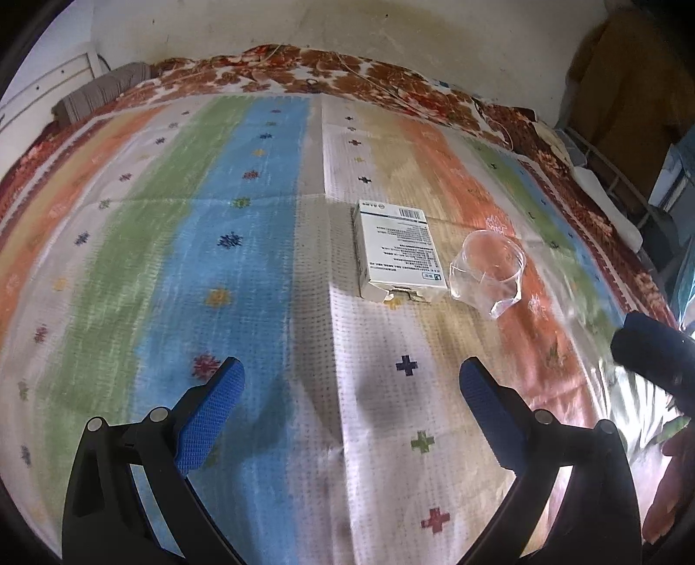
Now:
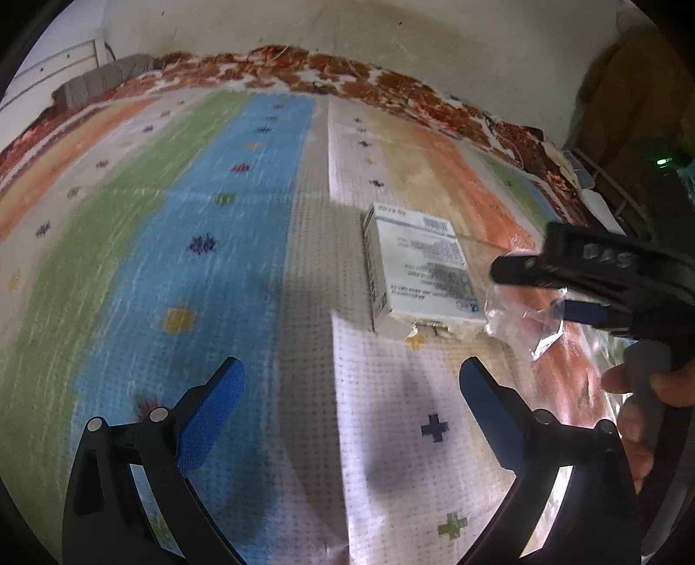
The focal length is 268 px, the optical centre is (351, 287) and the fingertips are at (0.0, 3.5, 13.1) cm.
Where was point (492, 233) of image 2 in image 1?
[468, 215]
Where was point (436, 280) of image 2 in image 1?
[406, 257]
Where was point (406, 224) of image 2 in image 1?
[385, 215]
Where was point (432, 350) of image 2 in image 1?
[406, 310]
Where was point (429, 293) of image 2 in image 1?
[400, 267]
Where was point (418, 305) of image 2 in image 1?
[391, 276]
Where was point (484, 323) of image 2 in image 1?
[447, 289]
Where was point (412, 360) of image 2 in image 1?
[390, 316]
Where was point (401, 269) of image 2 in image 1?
[378, 250]
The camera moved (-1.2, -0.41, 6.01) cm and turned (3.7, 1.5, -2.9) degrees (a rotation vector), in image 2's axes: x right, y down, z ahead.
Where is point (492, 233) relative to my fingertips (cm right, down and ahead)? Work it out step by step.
Same point in image 1: (468, 215)
Lens distortion: too large to triangulate
Depth ≈ 28.0 cm
Right of the camera ≈ 16.7 cm
Down from the camera ≈ -6.4 cm
From the fingertips = (right, down, depth) − fingertips = (16.7, -6.4, 28.0) − (0.0, 3.5, 13.1) = (16.7, -9.9, 14.9) cm
Would the fingertips close on that exact spot? no
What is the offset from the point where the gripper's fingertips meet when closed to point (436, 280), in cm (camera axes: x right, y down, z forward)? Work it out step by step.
Same point in image 1: (406, 257)
Lens distortion: small
Without the rotation = (406, 257) rotated by (-3.7, -1.5, 2.9) degrees = (399, 277)
Shift in x = 399 − 436 = -37 px
Pixels from centre = 399 − 351 = 48 px
Depth = (focal length × move right − pixels from centre × move ahead) / shift = (268 × (-1.2) − 48 × 6.01) / (-37) = (-321.6 − 288.48) / (-37) = -610.08 / (-37) = 16.5 cm
Right of the camera ≈ 5.4 cm
Down from the camera ≈ -0.4 cm
From the fingertips = (right, down, depth) − fingertips = (5.4, -0.4, 16.5) − (0.0, 3.5, 13.1) = (5.4, -3.9, 3.4) cm
Would the fingertips close on that exact spot? no
